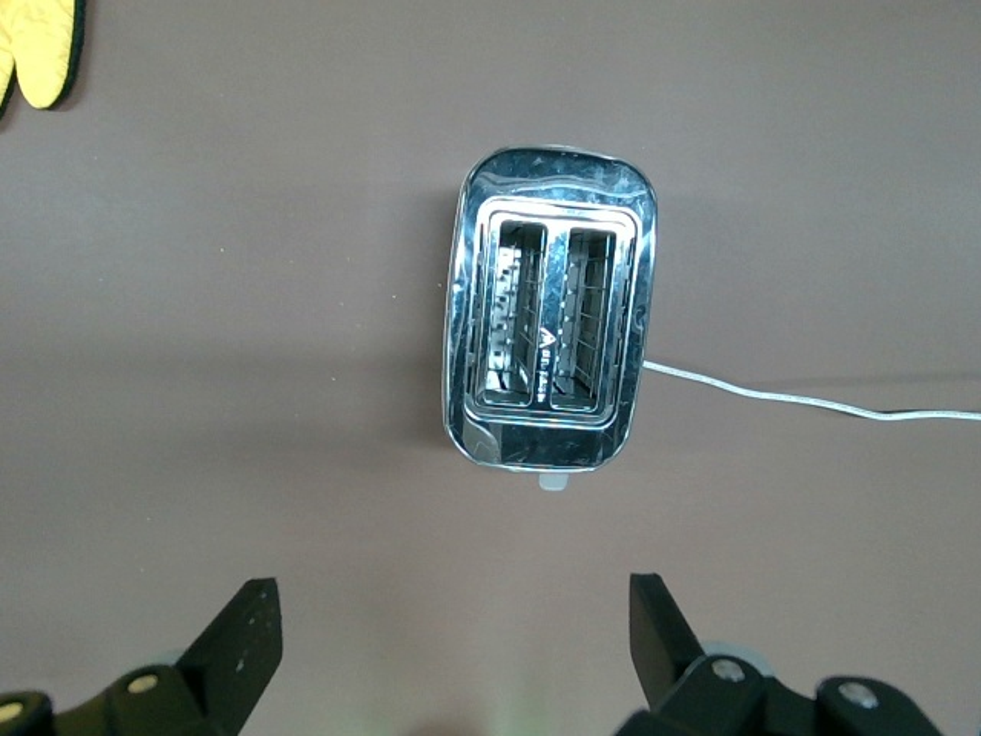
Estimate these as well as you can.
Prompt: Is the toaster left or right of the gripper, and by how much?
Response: Just about 0.056 meters right.

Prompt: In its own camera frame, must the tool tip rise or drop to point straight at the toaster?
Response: Up, in the image.

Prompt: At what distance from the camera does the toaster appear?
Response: The depth is 0.457 meters.

